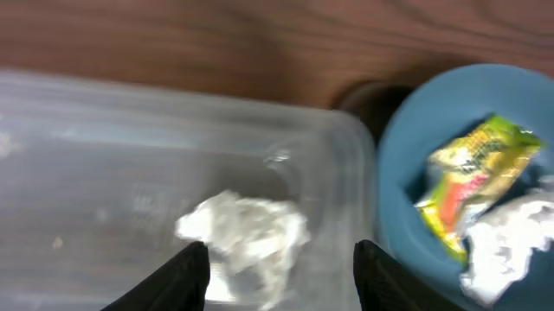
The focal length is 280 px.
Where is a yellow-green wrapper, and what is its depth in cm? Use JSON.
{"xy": [472, 176], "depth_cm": 22.8}
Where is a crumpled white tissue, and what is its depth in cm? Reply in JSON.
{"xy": [247, 232], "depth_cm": 17.6}
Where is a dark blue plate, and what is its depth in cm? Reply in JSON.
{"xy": [402, 180], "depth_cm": 23.6}
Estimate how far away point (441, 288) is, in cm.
22.5
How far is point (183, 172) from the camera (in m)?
0.221
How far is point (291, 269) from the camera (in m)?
0.215
